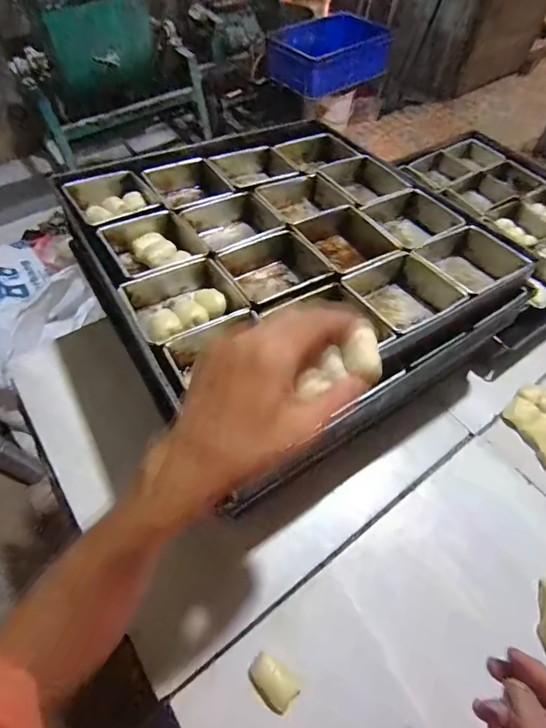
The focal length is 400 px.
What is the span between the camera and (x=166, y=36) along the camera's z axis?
2101 mm

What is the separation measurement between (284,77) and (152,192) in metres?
2.102

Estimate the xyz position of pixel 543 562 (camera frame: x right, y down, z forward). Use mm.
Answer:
(320, 235, 469)

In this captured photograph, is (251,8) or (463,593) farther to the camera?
(251,8)

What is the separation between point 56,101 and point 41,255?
0.915 meters

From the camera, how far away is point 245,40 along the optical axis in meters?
2.243

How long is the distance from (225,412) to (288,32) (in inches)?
105.02

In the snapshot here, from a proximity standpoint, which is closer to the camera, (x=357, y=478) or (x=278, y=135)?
(x=357, y=478)

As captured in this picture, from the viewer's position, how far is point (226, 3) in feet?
6.748

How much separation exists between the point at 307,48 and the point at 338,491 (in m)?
2.520

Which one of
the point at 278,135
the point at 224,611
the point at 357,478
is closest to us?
the point at 224,611

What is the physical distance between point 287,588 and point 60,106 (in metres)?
2.490

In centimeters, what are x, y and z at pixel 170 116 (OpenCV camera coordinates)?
(-61.2, -147.8, 238.0)

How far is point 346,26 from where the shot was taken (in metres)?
2.166

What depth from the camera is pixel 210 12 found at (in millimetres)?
2073

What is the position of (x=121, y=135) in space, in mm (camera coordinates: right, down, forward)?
(-887, -1335, 2336)

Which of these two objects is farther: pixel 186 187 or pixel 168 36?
pixel 168 36

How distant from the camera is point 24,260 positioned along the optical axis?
1.569 m

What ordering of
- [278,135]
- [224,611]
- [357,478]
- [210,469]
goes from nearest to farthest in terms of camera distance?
[210,469] → [224,611] → [357,478] → [278,135]

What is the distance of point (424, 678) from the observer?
16.81 inches

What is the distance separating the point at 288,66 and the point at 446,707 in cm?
261.2

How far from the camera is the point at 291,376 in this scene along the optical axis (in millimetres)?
231

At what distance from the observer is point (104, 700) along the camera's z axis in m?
0.382
